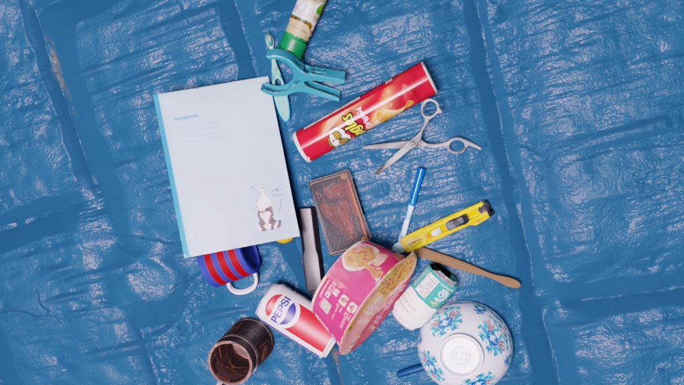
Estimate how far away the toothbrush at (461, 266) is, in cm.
95.0
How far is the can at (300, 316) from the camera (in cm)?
100.1
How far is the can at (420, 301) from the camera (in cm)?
95.3
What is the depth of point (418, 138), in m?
0.915
